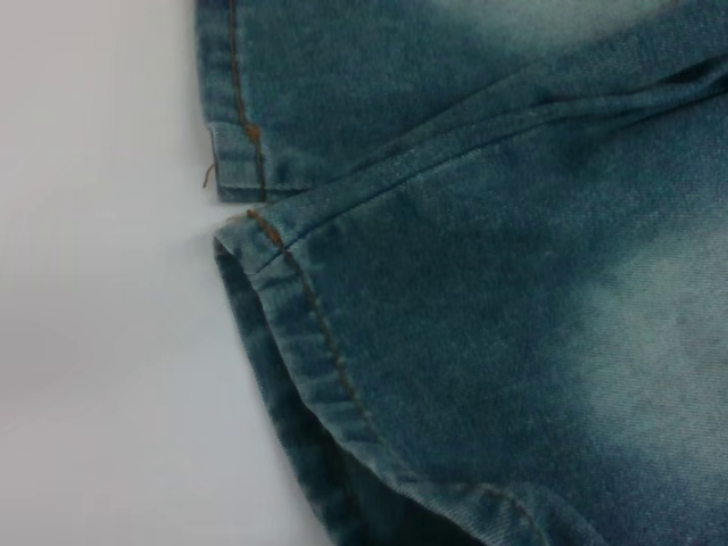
**Question:** Depth estimate for the leg hems seen at [286, 283], please. I need it in cm. Number only.
**Answer:** 20

**Question:** Can you estimate how far the spot at [653, 319] is from the leg hems seen at [286, 283], in cm? Number only.
**Answer:** 11

**Question:** Give me the depth of the spot at [234, 225]. I need it in cm. Number only.
**Answer:** 20

**Question:** How far away from the viewer does the spot at [381, 132] sit, in cm? Number only.
**Answer:** 22

**Question:** the depth at the spot at [322, 118], in cm? Number only.
**Answer:** 22

**Question:** Depth of the spot at [451, 49] from the viewer, in cm? Number only.
**Answer:** 22

**Question:** Give the 3D distance separating the spot at [451, 49] and the spot at [322, 118]. I need it in cm. Number only.
**Answer:** 5

